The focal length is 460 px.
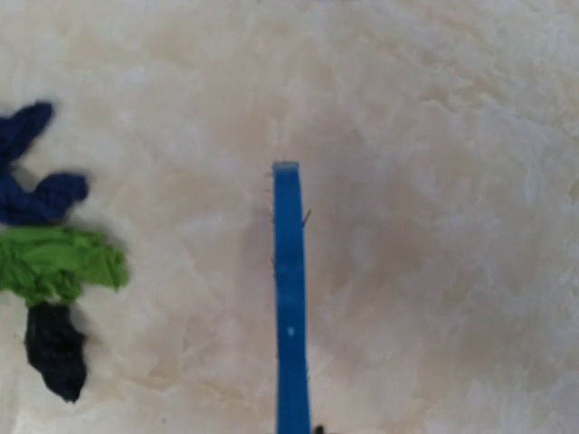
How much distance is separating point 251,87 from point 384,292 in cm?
13.4

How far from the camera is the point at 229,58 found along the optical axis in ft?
0.77

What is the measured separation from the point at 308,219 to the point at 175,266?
0.07m

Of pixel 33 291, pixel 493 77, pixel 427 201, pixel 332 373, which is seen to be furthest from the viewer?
pixel 493 77

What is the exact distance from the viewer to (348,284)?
9.82 inches

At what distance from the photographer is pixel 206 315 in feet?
0.74

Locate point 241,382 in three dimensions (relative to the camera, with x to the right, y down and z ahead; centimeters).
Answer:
(-2.3, 8.5, 22.8)

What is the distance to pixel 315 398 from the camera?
240mm

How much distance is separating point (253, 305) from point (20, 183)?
0.13 meters

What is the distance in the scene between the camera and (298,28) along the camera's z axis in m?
0.25

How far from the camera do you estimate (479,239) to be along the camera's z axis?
280 mm

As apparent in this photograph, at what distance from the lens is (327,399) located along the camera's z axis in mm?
243

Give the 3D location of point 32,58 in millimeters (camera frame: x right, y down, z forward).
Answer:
(-124, -78, 203)

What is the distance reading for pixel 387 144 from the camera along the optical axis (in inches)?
10.29

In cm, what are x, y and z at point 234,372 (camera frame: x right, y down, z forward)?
(-2.6, 7.9, 22.7)

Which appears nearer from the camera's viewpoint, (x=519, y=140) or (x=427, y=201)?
(x=427, y=201)

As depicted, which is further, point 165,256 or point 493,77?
point 493,77

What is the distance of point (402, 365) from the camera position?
0.847 ft

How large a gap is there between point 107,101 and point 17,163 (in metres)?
0.05

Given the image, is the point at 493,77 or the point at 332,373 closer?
the point at 332,373

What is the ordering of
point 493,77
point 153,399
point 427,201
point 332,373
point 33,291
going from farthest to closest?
point 493,77 > point 427,201 > point 332,373 > point 153,399 > point 33,291

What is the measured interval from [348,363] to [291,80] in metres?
0.16

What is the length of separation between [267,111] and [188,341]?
12.4 centimetres
